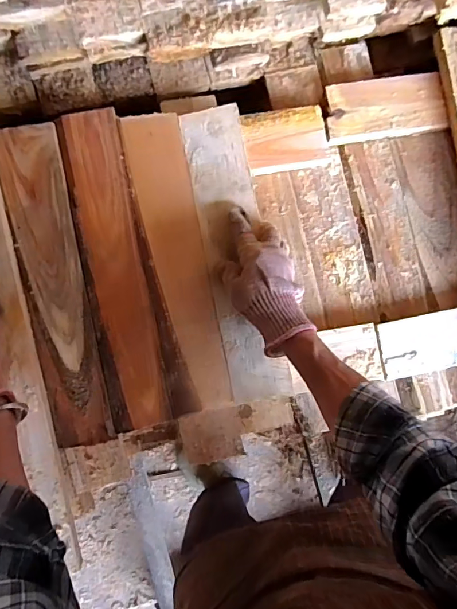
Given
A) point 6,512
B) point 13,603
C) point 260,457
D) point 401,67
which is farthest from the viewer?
point 260,457

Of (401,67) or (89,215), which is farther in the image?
(401,67)

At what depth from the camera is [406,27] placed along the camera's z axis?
61.8 centimetres

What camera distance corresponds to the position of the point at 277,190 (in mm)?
585

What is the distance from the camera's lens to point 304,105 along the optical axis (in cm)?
59.7

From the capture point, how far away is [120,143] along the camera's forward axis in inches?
20.87

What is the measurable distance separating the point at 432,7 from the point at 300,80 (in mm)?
190

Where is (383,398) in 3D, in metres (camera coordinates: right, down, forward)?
(0.139, 0.086, 0.392)

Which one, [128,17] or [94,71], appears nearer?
[128,17]

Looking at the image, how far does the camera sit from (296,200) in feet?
1.93

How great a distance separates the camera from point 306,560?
454 mm

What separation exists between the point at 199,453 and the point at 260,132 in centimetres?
41.2

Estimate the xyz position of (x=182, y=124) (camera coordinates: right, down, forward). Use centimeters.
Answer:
(-5.5, -21.3, 54.3)

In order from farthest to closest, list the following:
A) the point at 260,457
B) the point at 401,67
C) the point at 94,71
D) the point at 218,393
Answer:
the point at 260,457, the point at 401,67, the point at 94,71, the point at 218,393

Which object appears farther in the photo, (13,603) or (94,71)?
(94,71)

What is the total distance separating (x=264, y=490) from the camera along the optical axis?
1.16m

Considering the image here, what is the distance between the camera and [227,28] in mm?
523

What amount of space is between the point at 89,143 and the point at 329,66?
335 millimetres

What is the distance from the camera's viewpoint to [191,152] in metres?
0.54

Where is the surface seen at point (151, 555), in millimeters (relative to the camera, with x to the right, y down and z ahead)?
(-190, 615, 1028)

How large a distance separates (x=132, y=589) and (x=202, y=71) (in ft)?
3.88

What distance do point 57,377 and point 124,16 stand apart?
408 mm

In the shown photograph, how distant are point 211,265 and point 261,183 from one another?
138 mm
